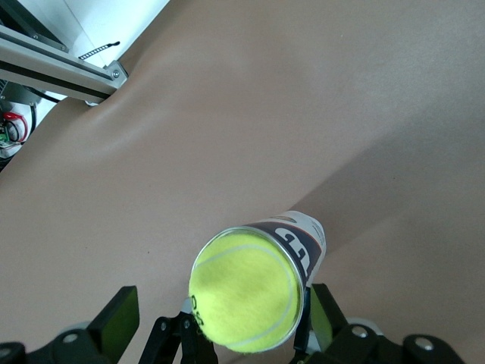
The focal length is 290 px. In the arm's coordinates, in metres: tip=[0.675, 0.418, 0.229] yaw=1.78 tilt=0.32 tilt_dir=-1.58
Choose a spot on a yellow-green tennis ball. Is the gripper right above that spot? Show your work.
Yellow-green tennis ball: pixel (243, 286)
Where the gripper would land: (224, 290)
Offset right in the picture: about 0.018 m
Offset up in the picture: about 0.012 m
Picture right, in the arm's axes = (cos(yaw), sin(yaw)) = (cos(1.78), sin(1.78)) = (-0.208, 0.978)
Picture up, in the arm's axes = (-sin(yaw), cos(yaw)) = (-0.978, -0.208)
Move = offset right * picture right + offset up * picture up = 0.018 * (-0.208, 0.978) + 0.012 * (-0.978, -0.208) = (-0.015, 0.015) m
Target = tip + move = (0.675, 0.418) + (-0.015, 0.015) = (0.660, 0.433) m
Distance to move = sqrt((-0.015)^2 + 0.015^2) = 0.021 m
Lined up (within 0.02 m)? 0.021 >= 0.02, so no
